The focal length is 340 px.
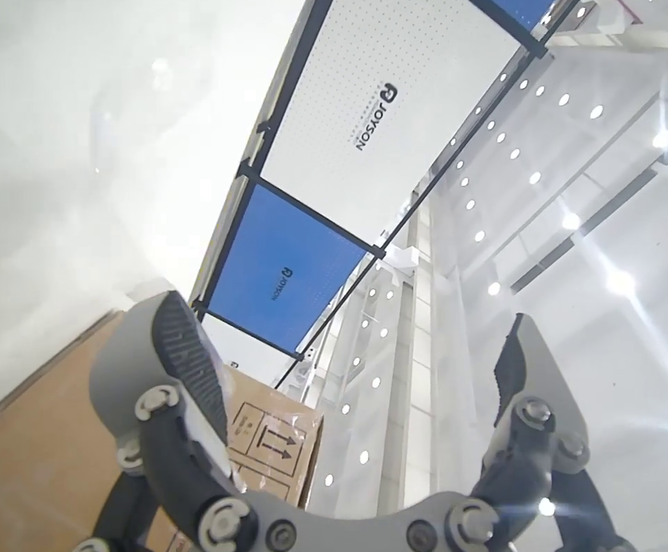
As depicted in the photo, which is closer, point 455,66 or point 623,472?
point 455,66

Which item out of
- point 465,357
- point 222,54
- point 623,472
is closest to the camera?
point 222,54

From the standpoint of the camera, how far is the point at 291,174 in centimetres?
236.9

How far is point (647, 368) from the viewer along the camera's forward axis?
15.443 feet

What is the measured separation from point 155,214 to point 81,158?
7.9cm

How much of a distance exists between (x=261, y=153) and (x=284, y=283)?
105.4 cm

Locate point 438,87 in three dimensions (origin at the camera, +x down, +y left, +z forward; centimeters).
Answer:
(-105.4, -58.1, 188.8)

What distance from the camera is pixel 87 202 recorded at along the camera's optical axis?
15.0 centimetres

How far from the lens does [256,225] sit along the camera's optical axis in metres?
2.645

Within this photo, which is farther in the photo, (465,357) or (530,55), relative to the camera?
(465,357)

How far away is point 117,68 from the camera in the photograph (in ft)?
0.427

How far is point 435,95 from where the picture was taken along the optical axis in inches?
75.24

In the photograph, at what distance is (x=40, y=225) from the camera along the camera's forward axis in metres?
0.131

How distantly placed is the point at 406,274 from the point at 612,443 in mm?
7300

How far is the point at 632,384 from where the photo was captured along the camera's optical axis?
485.2 cm

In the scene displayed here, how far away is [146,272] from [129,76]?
0.143 meters

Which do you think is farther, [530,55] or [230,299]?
[230,299]

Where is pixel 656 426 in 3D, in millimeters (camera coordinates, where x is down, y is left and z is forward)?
(2238, -4833, 4297)

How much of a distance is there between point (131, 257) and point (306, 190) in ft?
7.448

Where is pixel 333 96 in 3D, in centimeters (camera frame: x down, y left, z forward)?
(-106.6, 0.1, 205.0)

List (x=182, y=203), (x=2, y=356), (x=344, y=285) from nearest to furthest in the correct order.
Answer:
1. (x=2, y=356)
2. (x=182, y=203)
3. (x=344, y=285)

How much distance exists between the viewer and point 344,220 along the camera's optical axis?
8.043 feet

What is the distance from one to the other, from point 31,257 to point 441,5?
2.172 metres
